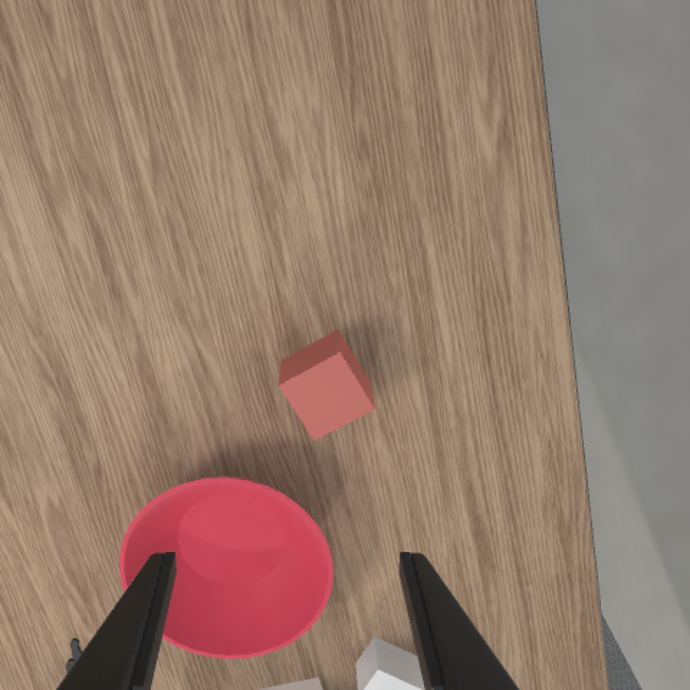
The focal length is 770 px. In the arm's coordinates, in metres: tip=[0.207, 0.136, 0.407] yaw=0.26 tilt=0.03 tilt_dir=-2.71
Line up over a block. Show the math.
Block: at (388, 669)
Spot straight below the gripper: (305, 221)
Gap right in the picture ~ 0.059 m
Gap up in the picture ~ -0.302 m
Picture right, in the arm's axes = (cos(yaw), sin(yaw)) = (cos(0.26), sin(0.26)) = (0.966, 0.257)
Picture up, in the arm's axes = (-sin(yaw), cos(yaw)) = (-0.257, 0.966)
Move = gap right * picture right + gap up * picture up = 0.059 * (0.966, 0.257) + (-0.302) * (-0.257, 0.966) = (0.135, -0.277) m
Goal = tip + move = (0.207, 0.136) + (0.135, -0.277) = (0.342, -0.141) m
Distance to move = sqrt(0.135**2 + (-0.277)**2) = 0.308 m
Lined up before the move (within 0.02 m)? 0.308 >= 0.02, so no
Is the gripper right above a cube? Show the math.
Cube: at (325, 385)
Spot straight below the gripper: (305, 221)
Gap right in the picture ~ 0.013 m
Gap up in the picture ~ -0.087 m
Picture right, in the arm's axes = (cos(yaw), sin(yaw)) = (cos(0.26), sin(0.26)) = (0.966, 0.257)
Picture up, in the arm's axes = (-sin(yaw), cos(yaw)) = (-0.257, 0.966)
Move = gap right * picture right + gap up * picture up = 0.013 * (0.966, 0.257) + (-0.087) * (-0.257, 0.966) = (0.035, -0.081) m
Goal = tip + move = (0.207, 0.136) + (0.035, -0.081) = (0.242, 0.055) m
Distance to move = sqrt(0.035**2 + (-0.081)**2) = 0.088 m
Lined up (within 0.02 m)? 0.088 >= 0.02, so no
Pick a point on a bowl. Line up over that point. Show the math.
Bowl: at (233, 565)
Spot straight below the gripper: (305, 221)
Gap right in the picture ~ -0.048 m
Gap up in the picture ~ -0.238 m
Picture right, in the arm's axes = (cos(yaw), sin(yaw)) = (cos(0.26), sin(0.26)) = (0.966, 0.257)
Picture up, in the arm's axes = (-sin(yaw), cos(yaw)) = (-0.257, 0.966)
Move = gap right * picture right + gap up * picture up = -0.048 * (0.966, 0.257) + (-0.238) * (-0.257, 0.966) = (0.015, -0.242) m
Goal = tip + move = (0.207, 0.136) + (0.015, -0.242) = (0.222, -0.106) m
Distance to move = sqrt(0.015**2 + (-0.242)**2) = 0.242 m
Lined up before the move (within 0.02 m)? 0.242 >= 0.02, so no
